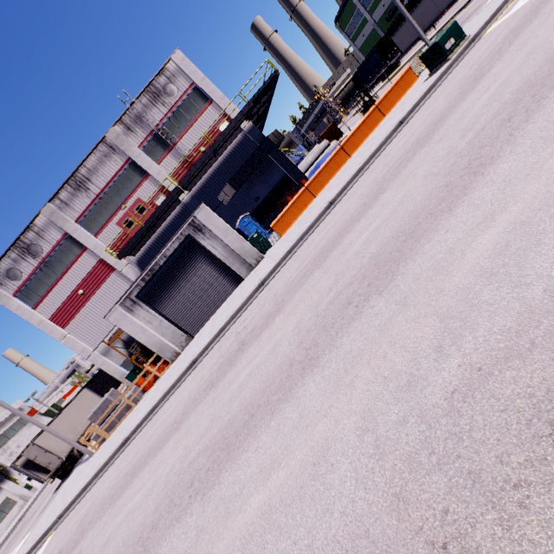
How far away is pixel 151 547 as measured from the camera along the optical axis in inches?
212

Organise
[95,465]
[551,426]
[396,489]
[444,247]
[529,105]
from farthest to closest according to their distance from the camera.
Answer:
[95,465]
[529,105]
[444,247]
[396,489]
[551,426]

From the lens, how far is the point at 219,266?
57.5 ft

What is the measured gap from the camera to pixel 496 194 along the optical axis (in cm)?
440

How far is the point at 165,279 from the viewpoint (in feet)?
56.2

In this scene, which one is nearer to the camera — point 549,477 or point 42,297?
point 549,477

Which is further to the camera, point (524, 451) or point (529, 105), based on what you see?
point (529, 105)

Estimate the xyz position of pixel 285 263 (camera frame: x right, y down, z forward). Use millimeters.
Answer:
(379, -619, 12773)

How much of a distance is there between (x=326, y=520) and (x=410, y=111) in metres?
15.6

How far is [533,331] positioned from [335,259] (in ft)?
18.4

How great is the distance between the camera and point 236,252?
1706 centimetres

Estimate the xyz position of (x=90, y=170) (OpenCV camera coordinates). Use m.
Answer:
(-15.06, -8.63, 22.36)

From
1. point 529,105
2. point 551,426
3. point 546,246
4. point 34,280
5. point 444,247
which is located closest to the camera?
point 551,426

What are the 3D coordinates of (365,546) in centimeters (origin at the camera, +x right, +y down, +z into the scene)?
(81, 245, 252)

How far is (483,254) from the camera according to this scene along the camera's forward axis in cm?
377

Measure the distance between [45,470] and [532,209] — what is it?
33.6 m

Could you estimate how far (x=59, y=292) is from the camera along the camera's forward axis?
23375 mm

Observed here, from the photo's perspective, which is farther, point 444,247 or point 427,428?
point 444,247

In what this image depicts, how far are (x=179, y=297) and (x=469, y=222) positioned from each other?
16072 mm

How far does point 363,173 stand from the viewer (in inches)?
500

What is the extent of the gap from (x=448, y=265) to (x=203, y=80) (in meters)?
25.6

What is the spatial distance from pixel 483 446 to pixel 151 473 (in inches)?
353

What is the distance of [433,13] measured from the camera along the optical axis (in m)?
32.4
